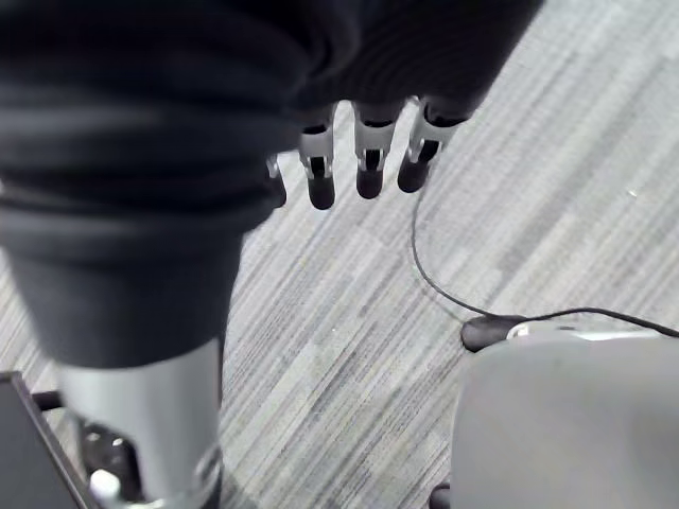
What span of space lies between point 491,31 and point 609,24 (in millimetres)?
716

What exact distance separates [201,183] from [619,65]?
2.417 ft

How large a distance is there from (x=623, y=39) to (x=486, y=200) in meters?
0.333

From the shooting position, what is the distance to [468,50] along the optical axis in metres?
0.071

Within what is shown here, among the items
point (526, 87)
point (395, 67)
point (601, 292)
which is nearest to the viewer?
point (395, 67)

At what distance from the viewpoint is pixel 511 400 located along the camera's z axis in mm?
246

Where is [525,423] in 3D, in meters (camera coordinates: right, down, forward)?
(0.141, 0.114, 0.230)

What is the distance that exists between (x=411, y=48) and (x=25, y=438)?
2.471ft

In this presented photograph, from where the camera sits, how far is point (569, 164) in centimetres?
51.6

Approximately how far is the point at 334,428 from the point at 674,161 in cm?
69.7

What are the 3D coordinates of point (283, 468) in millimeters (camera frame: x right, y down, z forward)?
(-92, 399, 630)

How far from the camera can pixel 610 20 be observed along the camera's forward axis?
1.702ft

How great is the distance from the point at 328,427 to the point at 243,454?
0.676 feet

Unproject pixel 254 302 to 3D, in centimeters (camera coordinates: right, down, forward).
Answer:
(-17.0, 8.2, 71.3)

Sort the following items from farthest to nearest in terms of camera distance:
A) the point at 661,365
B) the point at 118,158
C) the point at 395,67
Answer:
1. the point at 661,365
2. the point at 395,67
3. the point at 118,158

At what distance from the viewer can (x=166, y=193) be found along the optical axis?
0.146 feet

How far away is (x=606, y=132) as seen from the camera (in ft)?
1.647

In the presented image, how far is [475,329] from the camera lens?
523mm

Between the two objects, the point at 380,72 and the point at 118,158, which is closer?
the point at 118,158

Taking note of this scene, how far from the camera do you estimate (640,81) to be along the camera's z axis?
493 millimetres

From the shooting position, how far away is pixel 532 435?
224 millimetres

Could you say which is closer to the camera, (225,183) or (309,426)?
(225,183)

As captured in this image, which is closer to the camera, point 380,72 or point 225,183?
point 225,183
